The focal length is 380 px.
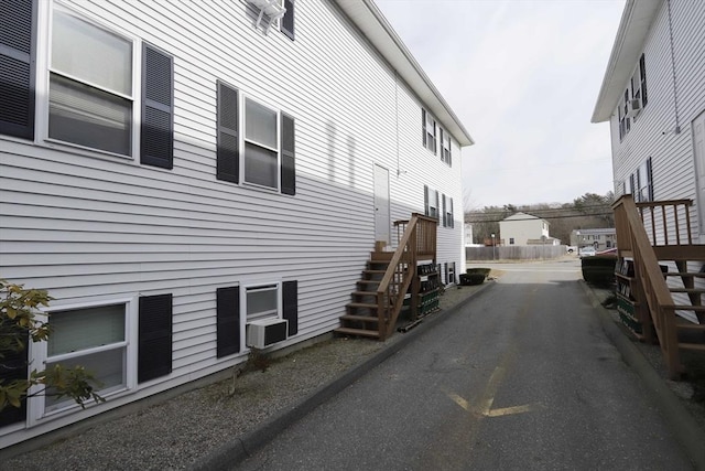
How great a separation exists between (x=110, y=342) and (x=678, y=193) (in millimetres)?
9928

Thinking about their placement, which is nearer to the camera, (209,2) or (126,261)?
(126,261)

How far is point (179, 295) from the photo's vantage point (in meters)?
4.25

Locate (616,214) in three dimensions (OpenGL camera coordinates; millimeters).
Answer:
(5088, 404, -7234)

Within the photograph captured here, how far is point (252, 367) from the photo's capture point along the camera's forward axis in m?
5.01

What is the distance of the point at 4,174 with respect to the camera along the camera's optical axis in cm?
295

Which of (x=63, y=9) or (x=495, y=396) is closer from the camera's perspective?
(x=63, y=9)

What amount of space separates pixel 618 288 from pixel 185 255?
25.5ft

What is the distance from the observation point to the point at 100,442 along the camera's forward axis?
312 cm

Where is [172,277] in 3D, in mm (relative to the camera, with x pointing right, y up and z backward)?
(-2013, -468, -4191)

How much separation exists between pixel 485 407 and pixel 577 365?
86.9 inches

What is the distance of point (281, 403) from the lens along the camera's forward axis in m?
3.94

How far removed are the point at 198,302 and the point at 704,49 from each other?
8621mm

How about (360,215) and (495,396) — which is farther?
(360,215)

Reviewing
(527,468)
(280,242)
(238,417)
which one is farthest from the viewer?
(280,242)

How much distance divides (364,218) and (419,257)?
147cm

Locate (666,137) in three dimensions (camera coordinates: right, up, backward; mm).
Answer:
(6694, 2087, -7984)

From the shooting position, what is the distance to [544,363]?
544 cm

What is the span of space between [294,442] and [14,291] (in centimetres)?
245

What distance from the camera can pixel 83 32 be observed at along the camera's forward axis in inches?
139

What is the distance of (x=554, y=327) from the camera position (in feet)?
25.6

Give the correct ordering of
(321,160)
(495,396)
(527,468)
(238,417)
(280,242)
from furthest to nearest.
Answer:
1. (321,160)
2. (280,242)
3. (495,396)
4. (238,417)
5. (527,468)

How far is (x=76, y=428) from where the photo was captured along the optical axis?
329 centimetres
